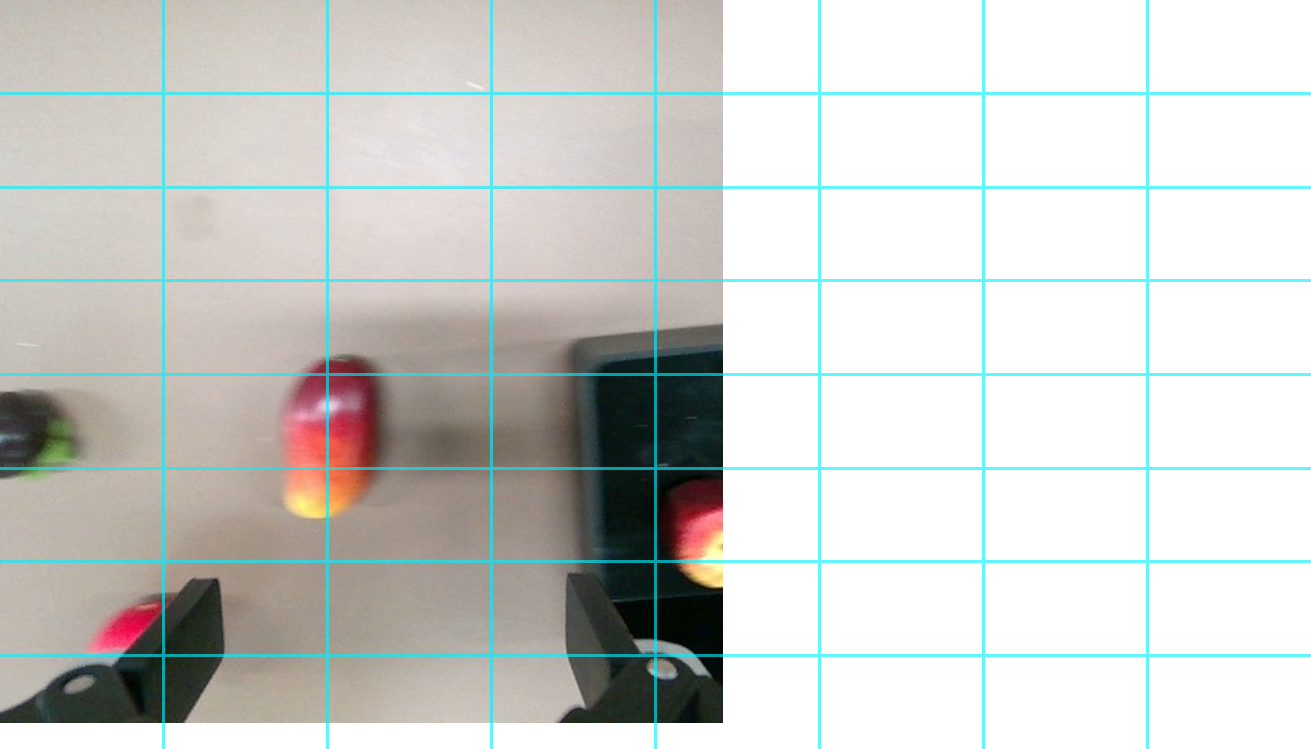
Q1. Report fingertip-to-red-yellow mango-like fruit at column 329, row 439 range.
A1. roughly 233 millimeters

